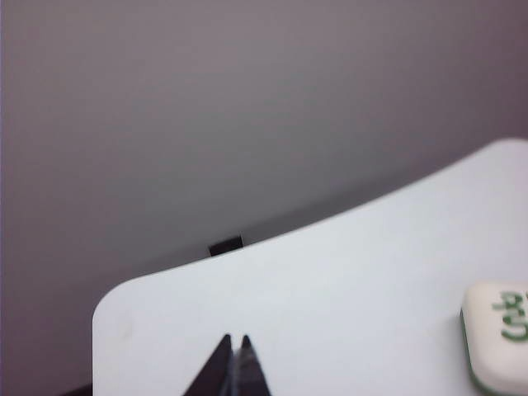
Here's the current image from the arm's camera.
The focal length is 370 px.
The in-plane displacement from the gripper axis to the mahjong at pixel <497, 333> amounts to 19.7cm to the right and 17.2cm down.
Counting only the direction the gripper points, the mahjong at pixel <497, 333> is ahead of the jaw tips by 15.8cm.
